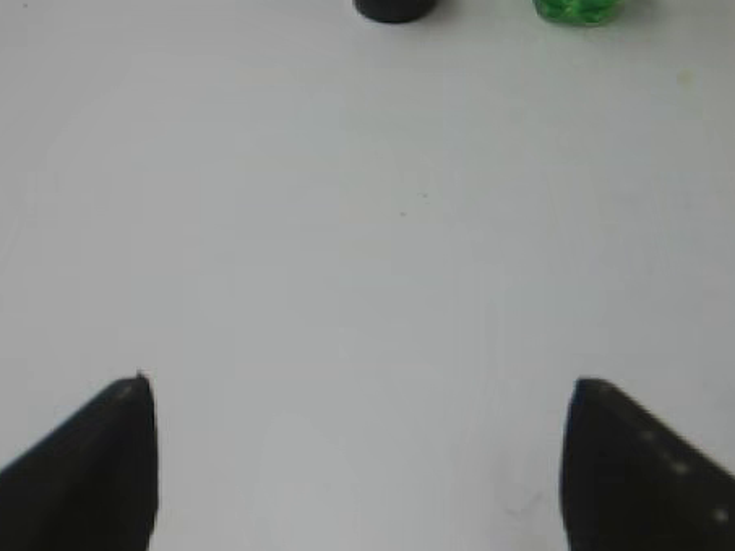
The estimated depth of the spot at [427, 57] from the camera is 50.9 centimetres.
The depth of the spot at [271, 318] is 39.5 centimetres.
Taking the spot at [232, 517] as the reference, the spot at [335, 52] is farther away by 17.9 centimetres.
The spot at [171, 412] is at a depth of 36.8 centimetres.
